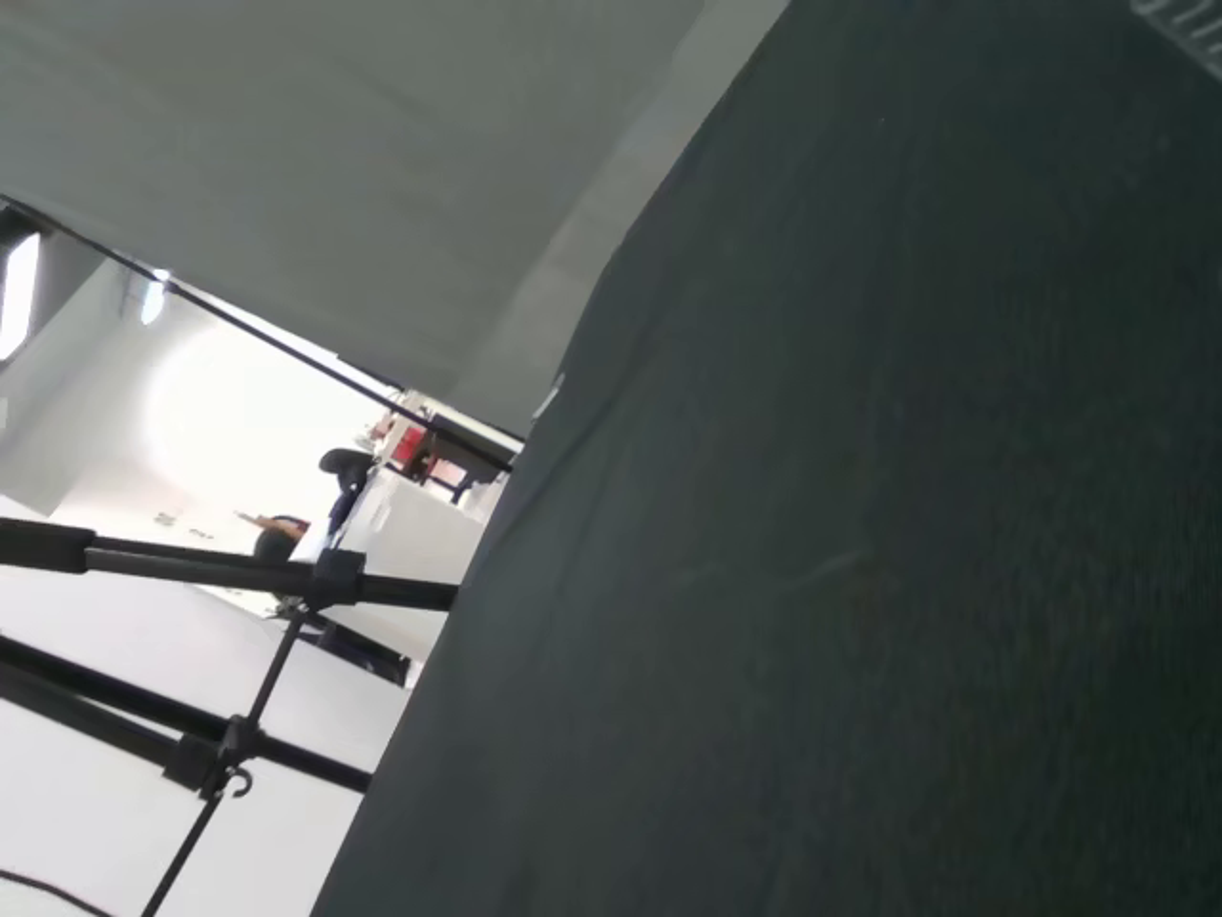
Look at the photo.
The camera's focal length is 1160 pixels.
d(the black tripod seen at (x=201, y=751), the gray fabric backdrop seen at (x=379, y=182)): 115.6 cm
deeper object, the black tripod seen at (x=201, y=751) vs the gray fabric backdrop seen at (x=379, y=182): the gray fabric backdrop
